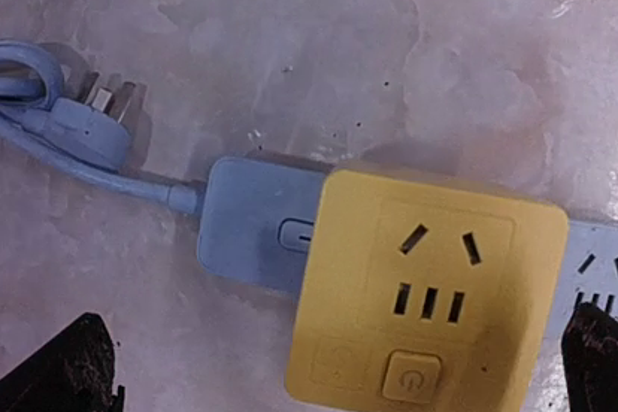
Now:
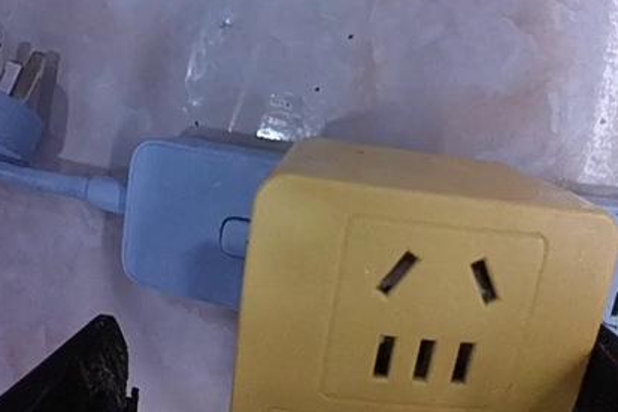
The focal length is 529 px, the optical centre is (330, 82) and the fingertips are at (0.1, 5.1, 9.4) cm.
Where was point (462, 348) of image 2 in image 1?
[455, 296]
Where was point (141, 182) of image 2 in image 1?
[217, 189]
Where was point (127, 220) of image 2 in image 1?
[204, 219]
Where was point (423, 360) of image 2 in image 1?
[428, 303]
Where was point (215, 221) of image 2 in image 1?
[276, 222]
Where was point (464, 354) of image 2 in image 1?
[457, 301]
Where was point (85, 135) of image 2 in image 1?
[165, 153]
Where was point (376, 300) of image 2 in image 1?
[398, 257]
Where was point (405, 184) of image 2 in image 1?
[421, 182]
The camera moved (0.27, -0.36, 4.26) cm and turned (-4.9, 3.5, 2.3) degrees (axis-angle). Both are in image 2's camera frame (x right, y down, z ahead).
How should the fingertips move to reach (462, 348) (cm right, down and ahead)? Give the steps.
Same point in image 1: (455, 296)
Lens distortion: significant, but it mostly cancels in the depth
With the camera's turn undone = (455, 296) rotated by (4.9, -3.5, -2.3) degrees = (425, 238)
Shift in y = 238 - 348 = -110 px
Pixels from centre = 238 - 82 = 156 px
Depth = (focal length × move down - pixels from centre × move ahead) / shift = (529 × (-0.36) - 156 × 4.26) / (-110) = (-190.44 - 664.56) / (-110) = -855 / (-110) = 7.8 cm
Right of the camera ≈ 2.2 cm
Down from the camera ≈ 4.4 cm
Offset = (right, down, depth) - fingertips = (2.2, 4.4, 7.8) - (0.1, 5.1, 9.4) = (2.1, -0.7, -1.6) cm
Between the fingers? maybe
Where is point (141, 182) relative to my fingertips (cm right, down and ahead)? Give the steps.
Same point in image 1: (217, 189)
Lens distortion: too large to triangulate
Depth ≈ 13.6 cm
Right of the camera ≈ -5.1 cm
Down from the camera ≈ 2.7 cm
Offset = (right, down, depth) - fingertips = (-5.1, 2.7, 13.6) - (0.1, 5.1, 9.4) = (-5.2, -2.4, 4.2) cm
Between the fingers? no
